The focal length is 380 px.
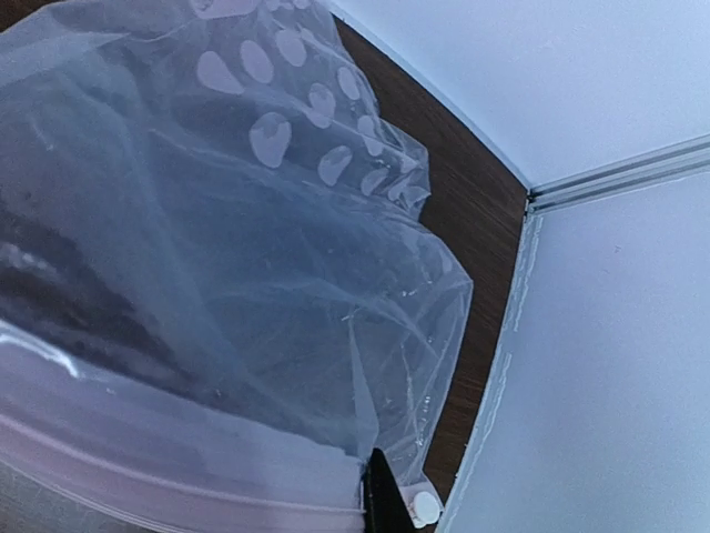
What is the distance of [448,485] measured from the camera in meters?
0.34

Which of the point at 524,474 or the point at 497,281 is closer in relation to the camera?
the point at 524,474

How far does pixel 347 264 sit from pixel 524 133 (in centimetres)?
30.6

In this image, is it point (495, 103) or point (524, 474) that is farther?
point (495, 103)

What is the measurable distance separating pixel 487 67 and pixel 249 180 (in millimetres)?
294

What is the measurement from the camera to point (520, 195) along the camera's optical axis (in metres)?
0.47

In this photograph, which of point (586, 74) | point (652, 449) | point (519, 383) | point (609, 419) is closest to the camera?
point (652, 449)

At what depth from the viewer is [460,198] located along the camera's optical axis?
0.40 metres

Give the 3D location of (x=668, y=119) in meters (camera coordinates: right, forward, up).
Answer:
(0.357, 0.312, 0.168)

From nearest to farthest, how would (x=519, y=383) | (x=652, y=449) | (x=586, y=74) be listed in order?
(x=652, y=449)
(x=586, y=74)
(x=519, y=383)

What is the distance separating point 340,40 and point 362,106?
0.08m

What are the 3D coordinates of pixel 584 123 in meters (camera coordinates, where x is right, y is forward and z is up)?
(0.272, 0.380, 0.170)

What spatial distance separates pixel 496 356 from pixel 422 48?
370mm

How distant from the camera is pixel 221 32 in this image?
10.48 inches

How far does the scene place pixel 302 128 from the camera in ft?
0.99

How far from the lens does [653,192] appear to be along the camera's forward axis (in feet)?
1.21

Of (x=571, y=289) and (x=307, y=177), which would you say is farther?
(x=571, y=289)

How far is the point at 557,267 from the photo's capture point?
0.45 m

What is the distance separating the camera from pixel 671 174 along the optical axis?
0.35 meters

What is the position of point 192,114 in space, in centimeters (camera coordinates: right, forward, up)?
(-13.1, 25.8, 11.6)

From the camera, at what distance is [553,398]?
36.6cm

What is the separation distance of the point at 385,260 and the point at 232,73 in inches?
8.25

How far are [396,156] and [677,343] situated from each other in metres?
0.34
